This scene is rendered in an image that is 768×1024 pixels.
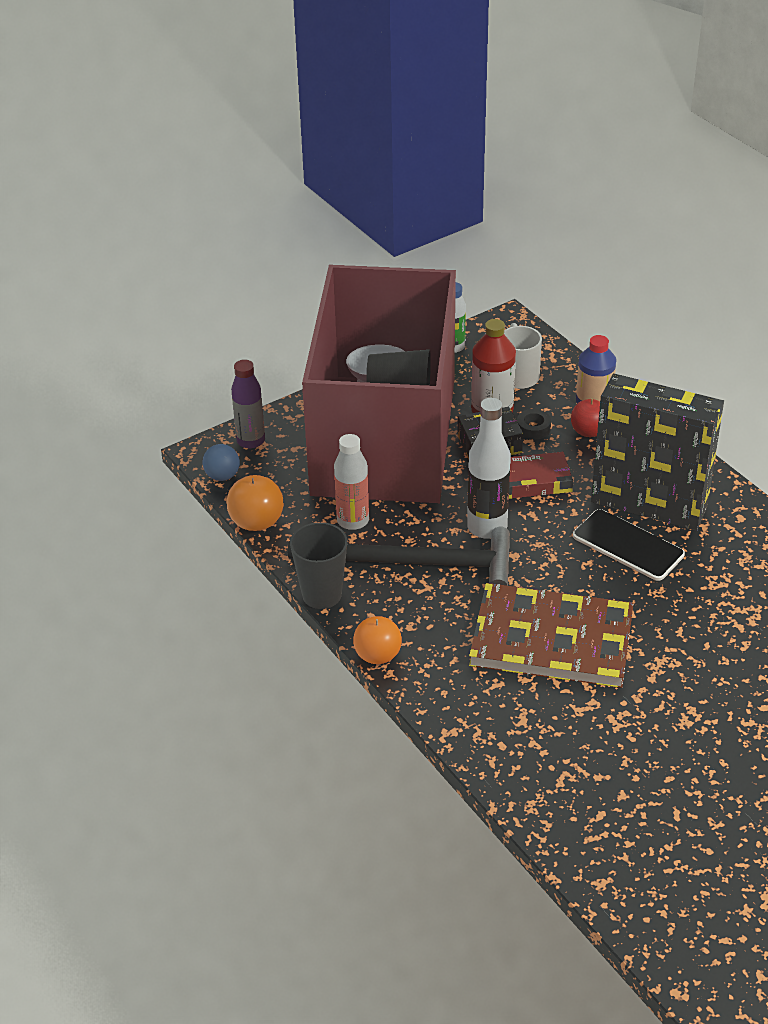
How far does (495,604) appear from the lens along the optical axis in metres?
2.28

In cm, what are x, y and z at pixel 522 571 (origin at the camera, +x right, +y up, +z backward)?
(20.1, -8.6, -235.3)

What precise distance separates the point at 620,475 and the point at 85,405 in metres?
1.65

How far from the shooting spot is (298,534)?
7.461ft

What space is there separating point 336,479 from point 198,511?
3.565 feet

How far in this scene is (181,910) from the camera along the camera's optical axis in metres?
2.69

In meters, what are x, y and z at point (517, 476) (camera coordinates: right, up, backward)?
(0.203, 0.054, -2.468)

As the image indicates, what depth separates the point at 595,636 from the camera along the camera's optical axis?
222.9 cm

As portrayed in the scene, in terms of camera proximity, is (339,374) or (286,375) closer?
(339,374)

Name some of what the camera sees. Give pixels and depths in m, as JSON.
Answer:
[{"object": "book", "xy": [552, 635], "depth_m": 2.232}]

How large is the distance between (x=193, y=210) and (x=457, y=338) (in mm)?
1744

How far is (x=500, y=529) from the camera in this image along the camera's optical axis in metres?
2.38

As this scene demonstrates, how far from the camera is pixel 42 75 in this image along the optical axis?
4831 millimetres

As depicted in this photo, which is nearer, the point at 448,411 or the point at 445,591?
the point at 445,591

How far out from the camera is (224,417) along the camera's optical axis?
3.64m

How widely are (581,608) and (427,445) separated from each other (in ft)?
1.10

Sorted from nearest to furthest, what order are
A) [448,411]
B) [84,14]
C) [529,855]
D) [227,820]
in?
[529,855]
[448,411]
[227,820]
[84,14]

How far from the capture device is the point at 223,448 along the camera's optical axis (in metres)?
2.48
